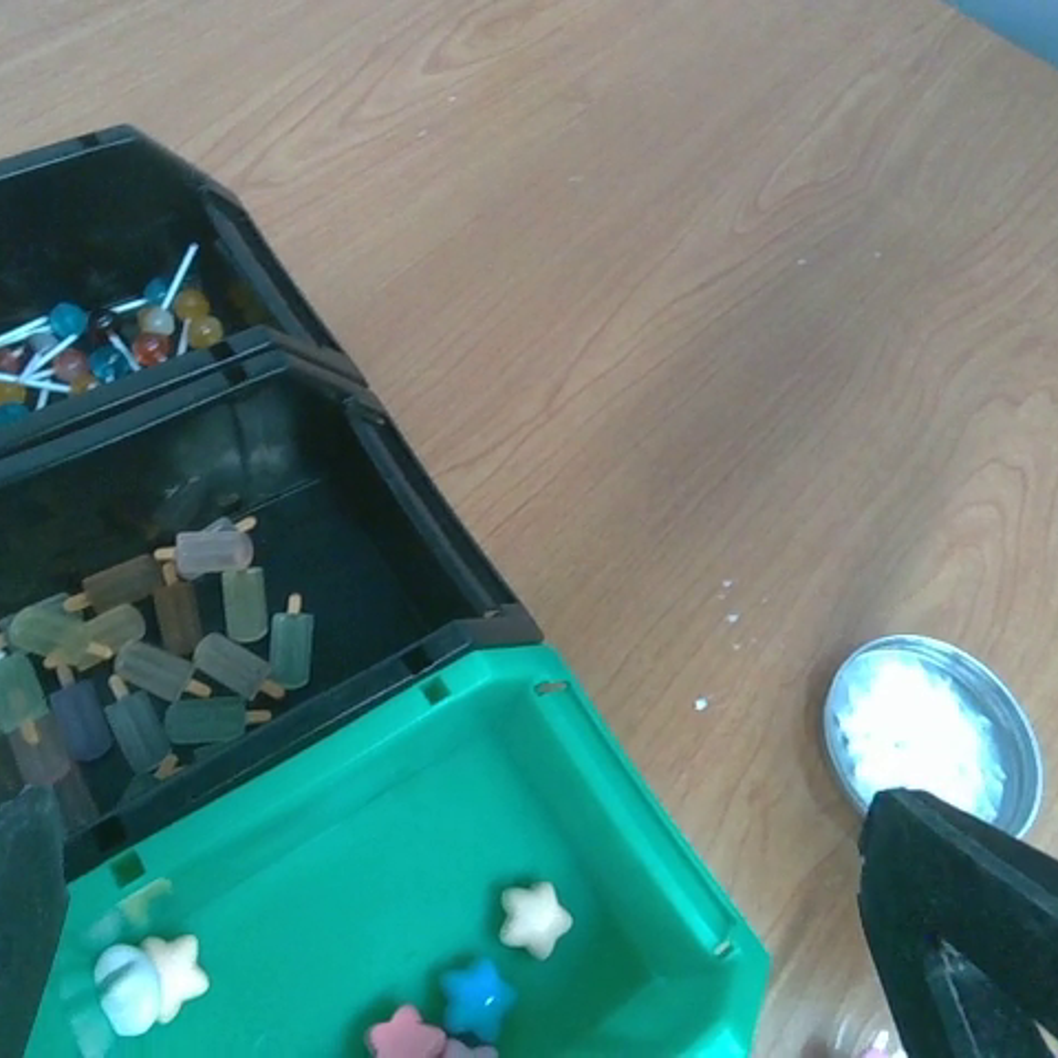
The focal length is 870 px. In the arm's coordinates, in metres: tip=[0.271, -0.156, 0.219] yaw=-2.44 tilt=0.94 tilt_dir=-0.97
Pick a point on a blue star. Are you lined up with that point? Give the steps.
Blue star: pixel (481, 997)
Spot straight below the gripper: (374, 947)
Error right in the image ≈ 0.033 m
Error up in the image ≈ -0.014 m
Image right, in the arm's axes = (cos(yaw), sin(yaw)) = (cos(-2.44), sin(-2.44)) = (-0.764, -0.645)
Image up, in the arm's axes = (-sin(yaw), cos(yaw)) = (0.645, -0.764)
Move = error right × image right + error up × image up = 0.033 × (-0.764, -0.645) + (-0.014) × (0.645, -0.764) = (-0.034, -0.011) m
Goal = tip + move = (0.271, -0.156) + (-0.034, -0.011) = (0.237, -0.167) m
Length of the move = √((-0.034)² + (-0.011)²) = 0.036 m
Lined up (within 0.02 m)? 0.036 ≥ 0.02, so no
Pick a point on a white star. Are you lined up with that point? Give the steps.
White star: pixel (536, 924)
Spot straight below the gripper: (374, 947)
Error right in the image ≈ 0.050 m
Error up in the image ≈ 0.007 m
Image right, in the arm's axes = (cos(yaw), sin(yaw)) = (cos(-2.44), sin(-2.44)) = (-0.764, -0.645)
Image up, in the arm's axes = (-sin(yaw), cos(yaw)) = (0.645, -0.764)
Move = error right × image right + error up × image up = 0.050 × (-0.764, -0.645) + 0.007 × (0.645, -0.764) = (-0.034, -0.038) m
Goal = tip + move = (0.271, -0.156) + (-0.034, -0.038) = (0.237, -0.194) m
Length of the move = √((-0.034)² + (-0.038)²) = 0.051 m
Lined up (within 0.02 m)? 0.051 ≥ 0.02, so no
